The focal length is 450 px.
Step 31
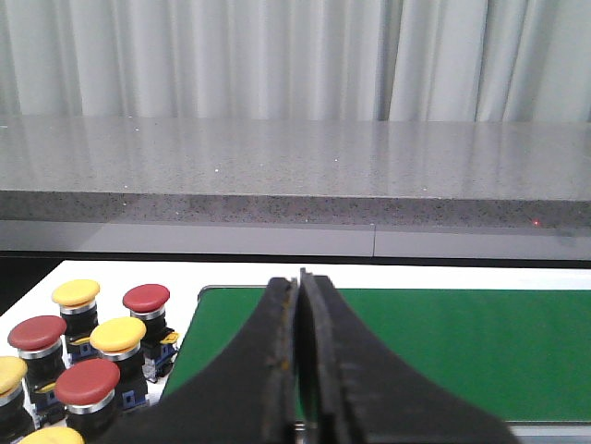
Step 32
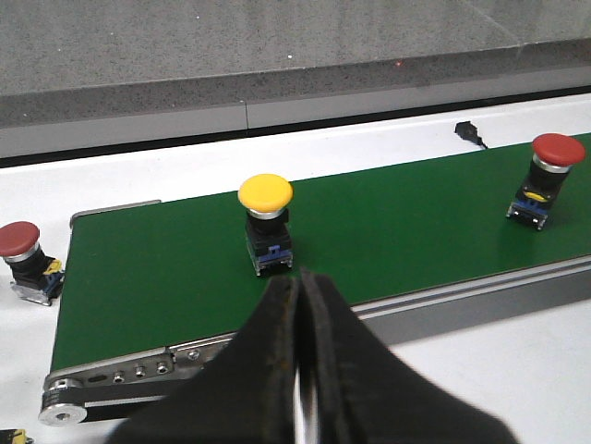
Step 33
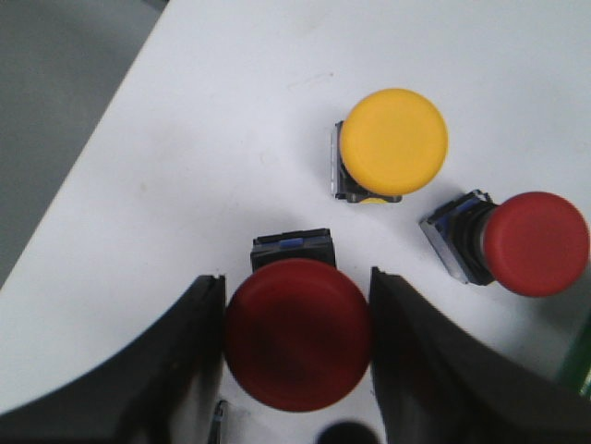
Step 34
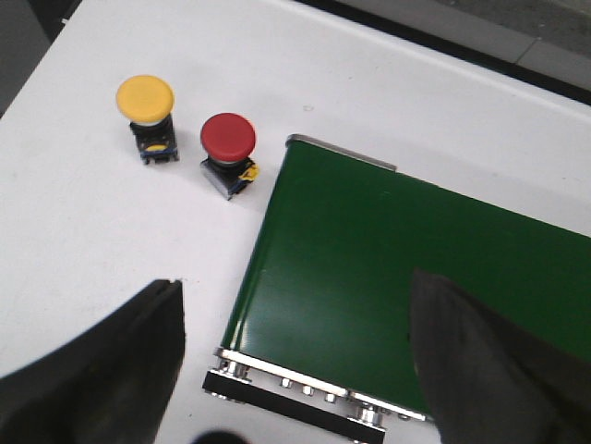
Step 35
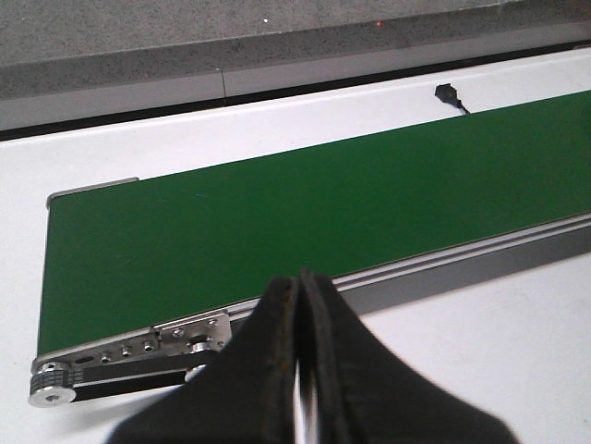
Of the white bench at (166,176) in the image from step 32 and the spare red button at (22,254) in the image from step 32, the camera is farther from the white bench.
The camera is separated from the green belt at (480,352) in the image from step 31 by 32.3 centimeters.
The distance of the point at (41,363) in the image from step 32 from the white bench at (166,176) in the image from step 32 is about 24.6 centimeters.
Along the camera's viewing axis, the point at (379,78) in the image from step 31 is 108.8 centimeters out.
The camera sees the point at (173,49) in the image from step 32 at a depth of 58.7 centimeters.
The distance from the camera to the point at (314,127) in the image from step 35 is 57.1 centimeters.
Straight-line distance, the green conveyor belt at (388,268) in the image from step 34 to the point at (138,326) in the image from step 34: 23.3 centimeters.
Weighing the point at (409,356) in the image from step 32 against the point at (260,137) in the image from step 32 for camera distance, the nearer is the point at (409,356) in the image from step 32.
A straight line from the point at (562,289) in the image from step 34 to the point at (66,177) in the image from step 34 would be 37.8 centimeters long.
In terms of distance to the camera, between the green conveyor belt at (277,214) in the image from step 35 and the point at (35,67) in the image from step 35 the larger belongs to the point at (35,67) in the image from step 35.
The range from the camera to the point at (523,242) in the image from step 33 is 16.0 centimeters.
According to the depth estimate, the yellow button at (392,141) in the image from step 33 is 15.9 centimeters from the camera.
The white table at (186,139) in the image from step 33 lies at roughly 23.1 centimeters from the camera.
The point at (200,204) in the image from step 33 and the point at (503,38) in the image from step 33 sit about 17.9 centimeters from each other.
